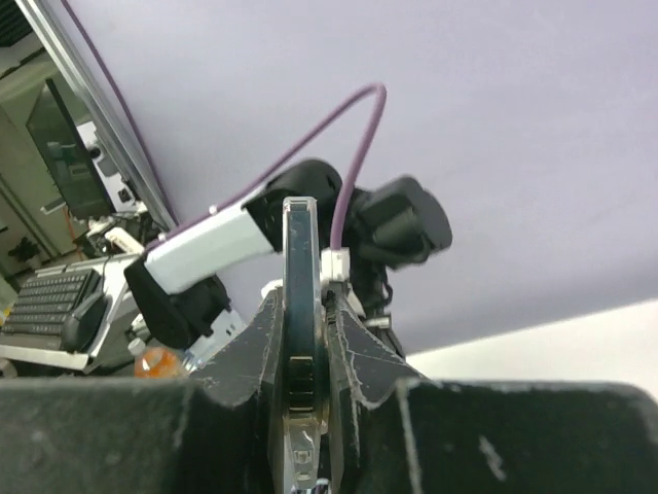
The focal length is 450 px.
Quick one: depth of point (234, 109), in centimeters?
about 72.3 centimeters
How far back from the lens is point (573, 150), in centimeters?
about 68.5 centimeters
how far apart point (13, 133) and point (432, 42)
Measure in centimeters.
about 544.0 centimeters
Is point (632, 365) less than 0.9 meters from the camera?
yes
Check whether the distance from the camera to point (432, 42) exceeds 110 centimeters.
no
